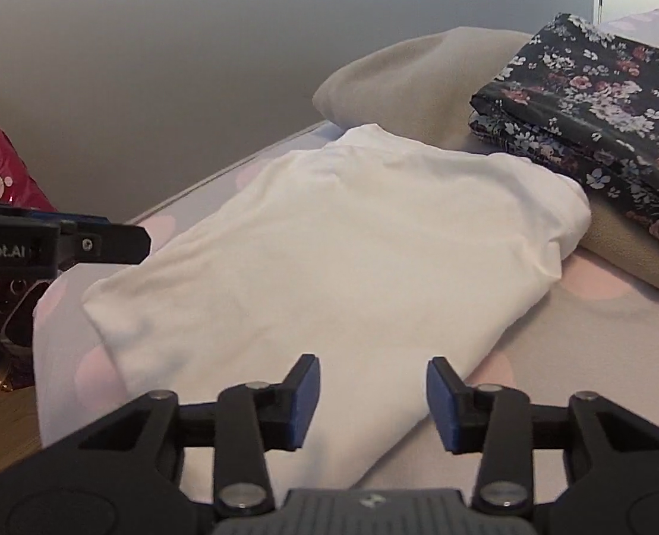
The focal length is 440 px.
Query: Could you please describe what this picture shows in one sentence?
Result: A white piece of fabric lies on a grey cover with pink dots, with a beige cloth item and a dark floral folded cloth behind it, and black gripper parts in the foreground.
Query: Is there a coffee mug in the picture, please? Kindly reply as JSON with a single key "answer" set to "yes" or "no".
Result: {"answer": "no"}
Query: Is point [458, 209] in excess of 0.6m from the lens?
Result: nope
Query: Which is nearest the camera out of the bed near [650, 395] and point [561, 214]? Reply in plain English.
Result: The bed near [650, 395] is closer to the camera.
